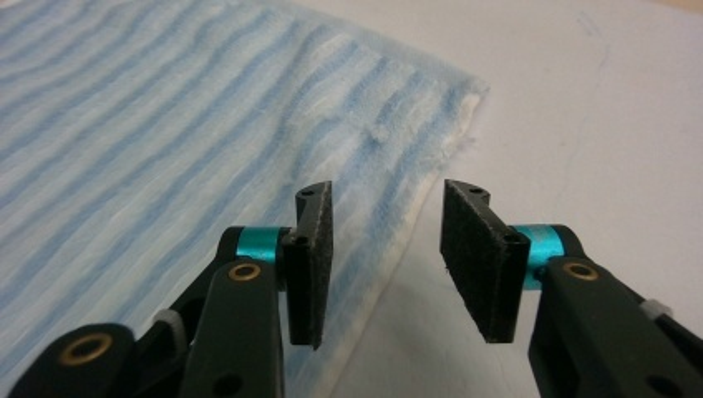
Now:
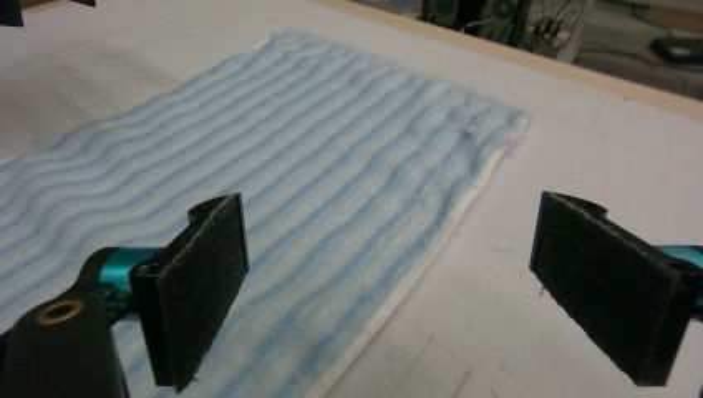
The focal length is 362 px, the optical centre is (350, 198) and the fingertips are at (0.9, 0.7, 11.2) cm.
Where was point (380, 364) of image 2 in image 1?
out of view
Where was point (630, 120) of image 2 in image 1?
[636, 29]
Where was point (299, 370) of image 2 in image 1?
out of view
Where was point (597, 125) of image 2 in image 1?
[592, 42]
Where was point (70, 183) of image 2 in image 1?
out of view
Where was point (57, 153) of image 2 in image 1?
out of view
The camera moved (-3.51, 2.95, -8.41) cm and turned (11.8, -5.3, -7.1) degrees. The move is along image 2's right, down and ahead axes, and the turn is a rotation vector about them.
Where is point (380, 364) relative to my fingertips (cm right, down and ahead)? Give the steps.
Same point in image 1: out of view, so can't triangulate
Depth ≈ 15.1 cm
Right of the camera = (x − centre x) × depth ÷ focal length = (380 − 350) × 15.1 ÷ 362 = 1.3 cm
Down from the camera = (y − centre y) × depth ÷ focal length = (364 − 198) × 15.1 ÷ 362 = 6.9 cm
Offset = (right, down, depth) − fingertips = (1.3, 6.9, 15.1) − (0.9, 0.7, 11.2) = (0.4, 6.2, 3.9) cm
Would closing now pinch that exact spot? no
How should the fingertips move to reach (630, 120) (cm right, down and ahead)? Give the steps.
Same point in image 1: (636, 29)
Lens distortion: small
Corrected for the turn = (636, 29) rotated by (-11.8, 5.3, 7.1) degrees = (689, 141)
Parallax in x = 689 − 630 = 59 px
Pixels from centre = 689 − 350 = 339 px
Depth = (focal length × move right − pixels from centre × move ahead) ÷ parallax = (362 × (-3.51) − 339 × (-8.41)) ÷ 59 = (-1270.62 − (-2850.99)) ÷ 59 = 1580.37 ÷ 59 = 26.8 cm
Right of the camera ≈ 21.0 cm
Down from the camera ≈ -5.9 cm
Offset = (right, down, depth) − fingertips = (21.0, -5.9, 26.8) − (0.9, 0.7, 11.2) = (20.1, -6.6, 15.6) cm
Would closing now pinch that exact spot? no
